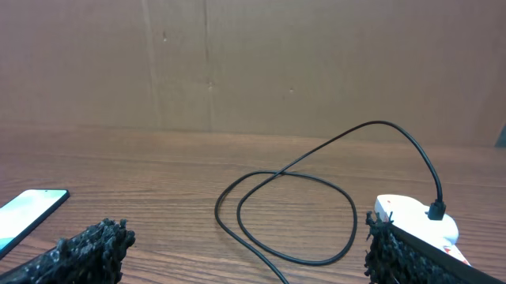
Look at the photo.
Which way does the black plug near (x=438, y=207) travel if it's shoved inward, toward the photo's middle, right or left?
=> left
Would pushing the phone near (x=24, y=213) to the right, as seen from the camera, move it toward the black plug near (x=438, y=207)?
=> yes
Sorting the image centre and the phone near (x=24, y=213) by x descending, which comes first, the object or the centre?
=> the centre
